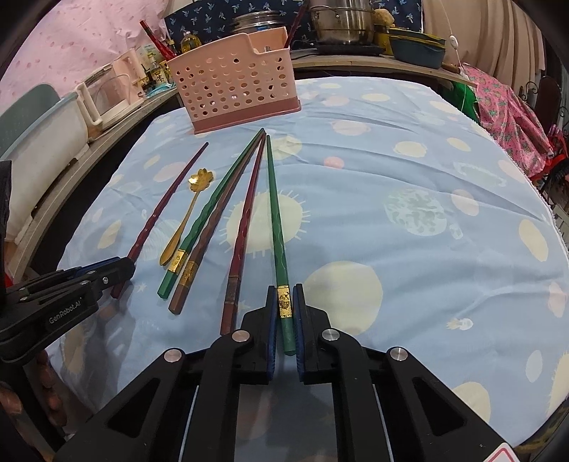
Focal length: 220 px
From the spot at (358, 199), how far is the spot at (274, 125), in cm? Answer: 18.3 centimeters
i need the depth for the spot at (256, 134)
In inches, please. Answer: 10.3 inches
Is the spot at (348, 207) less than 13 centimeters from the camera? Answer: no
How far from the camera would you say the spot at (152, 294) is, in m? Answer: 0.144 meters
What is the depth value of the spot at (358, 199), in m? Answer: 0.165 meters
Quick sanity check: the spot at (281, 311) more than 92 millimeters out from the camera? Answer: yes
